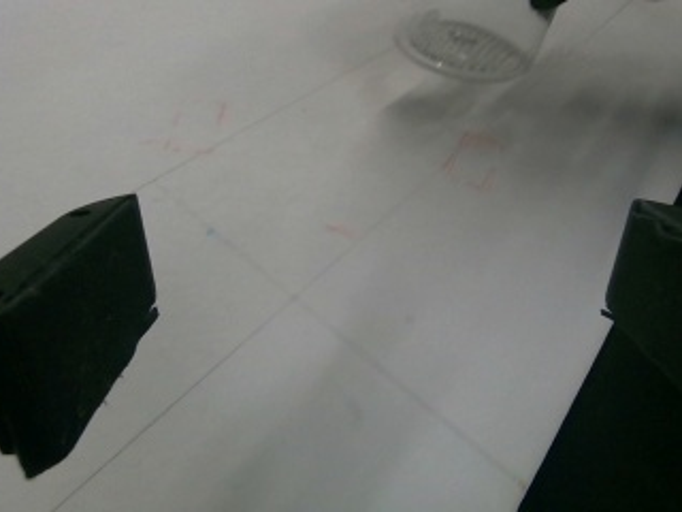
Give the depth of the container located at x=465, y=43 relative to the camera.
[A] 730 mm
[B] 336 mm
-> B
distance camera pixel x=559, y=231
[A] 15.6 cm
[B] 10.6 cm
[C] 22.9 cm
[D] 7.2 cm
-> C
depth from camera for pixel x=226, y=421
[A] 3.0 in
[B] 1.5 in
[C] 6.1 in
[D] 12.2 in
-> C
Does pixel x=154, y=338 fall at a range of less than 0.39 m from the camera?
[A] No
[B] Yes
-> B
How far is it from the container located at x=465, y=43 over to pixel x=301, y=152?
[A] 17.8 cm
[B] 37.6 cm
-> A
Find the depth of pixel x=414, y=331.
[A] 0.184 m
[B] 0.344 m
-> A
